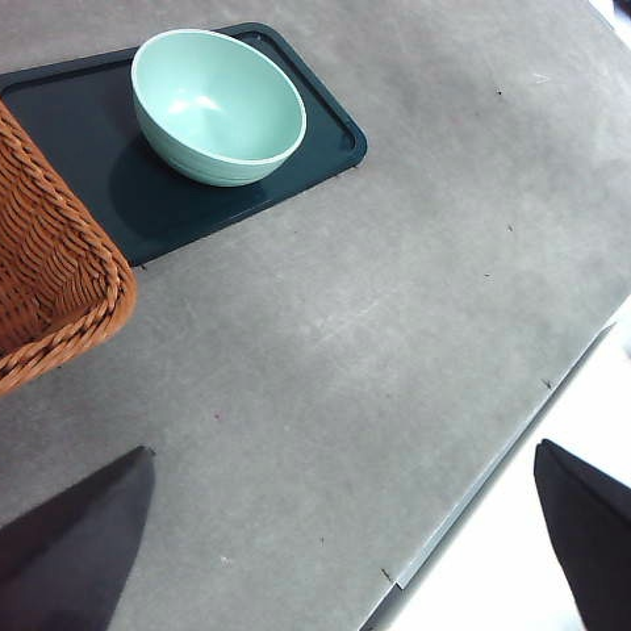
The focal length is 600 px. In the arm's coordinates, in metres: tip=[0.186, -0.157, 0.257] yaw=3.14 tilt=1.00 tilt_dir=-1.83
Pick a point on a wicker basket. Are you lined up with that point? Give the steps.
Wicker basket: pixel (49, 285)
Spot straight below the gripper: (183, 618)
Gap right in the image ≈ -0.102 m
Gap up in the image ≈ 0.160 m
Image right, in the arm's axes = (cos(yaw), sin(yaw)) = (cos(3.14), sin(3.14)) = (-1.000, 0.002)
Image up, in the arm's axes = (-sin(yaw), cos(yaw)) = (-0.002, -1.000)
Move = gap right * image right + gap up * image up = -0.102 * (-1.000, 0.002) + 0.160 * (-0.002, -1.000) = (0.102, -0.160) m
Target = tip + move = (0.186, -0.157) + (0.102, -0.160) = (0.288, -0.317) m
Distance to move = sqrt(0.102^2 + (-0.160)^2) = 0.190 m
Lined up (within 0.02 m)? 0.190 >= 0.02, so no
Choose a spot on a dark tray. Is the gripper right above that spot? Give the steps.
Dark tray: pixel (71, 105)
Spot straight below the gripper: (183, 618)
Gap right in the image ≈ -0.128 m
Gap up in the image ≈ 0.320 m
Image right, in the arm's axes = (cos(yaw), sin(yaw)) = (cos(3.14), sin(3.14)) = (-1.000, 0.002)
Image up, in the arm's axes = (-sin(yaw), cos(yaw)) = (-0.002, -1.000)
Move = gap right * image right + gap up * image up = -0.128 * (-1.000, 0.002) + 0.320 * (-0.002, -1.000) = (0.127, -0.320) m
Target = tip + move = (0.186, -0.157) + (0.127, -0.320) = (0.313, -0.477) m
Distance to move = sqrt(0.127^2 + (-0.320)^2) = 0.344 m
Lined up (within 0.02 m)? 0.344 >= 0.02, so no
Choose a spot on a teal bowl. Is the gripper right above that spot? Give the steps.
Teal bowl: pixel (221, 112)
Spot straight below the gripper: (183, 618)
Gap right in the image ≈ -0.026 m (measured parallel to the ground, though from here the point appears right of the landing spot)
Gap up in the image ≈ 0.357 m
Image right, in the arm's axes = (cos(yaw), sin(yaw)) = (cos(3.14), sin(3.14)) = (-1.000, 0.002)
Image up, in the arm's axes = (-sin(yaw), cos(yaw)) = (-0.002, -1.000)
Move = gap right * image right + gap up * image up = -0.026 * (-1.000, 0.002) + 0.357 * (-0.002, -1.000) = (0.025, -0.357) m
Target = tip + move = (0.186, -0.157) + (0.025, -0.357) = (0.211, -0.514) m
Distance to move = sqrt(0.025^2 + (-0.357)^2) = 0.358 m
Lined up (within 0.02 m)? 0.358 >= 0.02, so no
